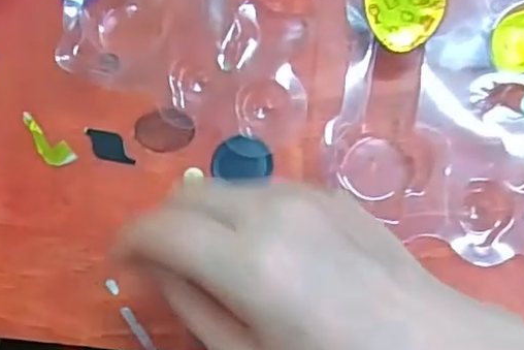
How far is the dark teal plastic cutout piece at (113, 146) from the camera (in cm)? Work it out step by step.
Endpoints: (86, 129), (135, 163)
Physical size ≈ 3.2 cm
Apparent size = sqrt((135 - 86)^2 + (163 - 129)^2) = 60 px
Focal length ≈ 640 px
Distance from the camera = focal length * physical size / apparent size = 640 * 3.2 / 60 = 34.1 cm
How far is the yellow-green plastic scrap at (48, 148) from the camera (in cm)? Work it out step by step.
Endpoints: (22, 113), (72, 162)
Physical size ≈ 3.8 cm
Apparent size = sqrt((72 - 22)^2 + (162 - 113)^2) = 70 px
Distance from the camera = focal length * physical size / apparent size = 640 * 3.8 / 70 = 34.7 cm
